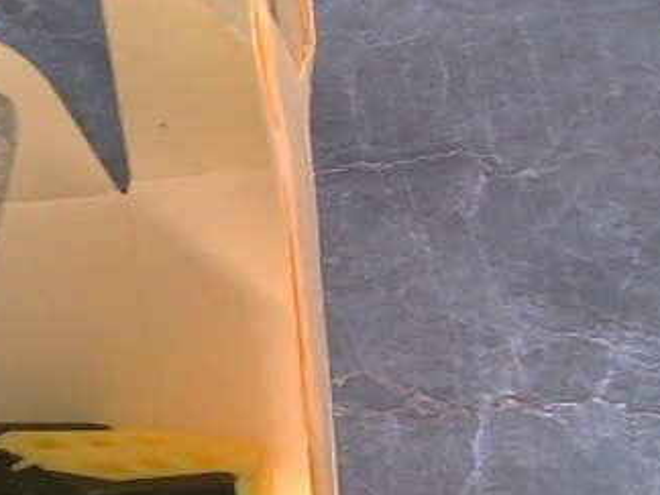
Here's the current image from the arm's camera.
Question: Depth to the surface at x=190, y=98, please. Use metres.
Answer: About 0.195m.

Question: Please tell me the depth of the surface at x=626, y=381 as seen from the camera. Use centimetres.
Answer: About 21.2cm.

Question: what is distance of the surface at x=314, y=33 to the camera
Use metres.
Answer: About 0.203m.

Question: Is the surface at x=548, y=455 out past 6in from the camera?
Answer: Yes.

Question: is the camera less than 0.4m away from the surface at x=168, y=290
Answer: Yes.

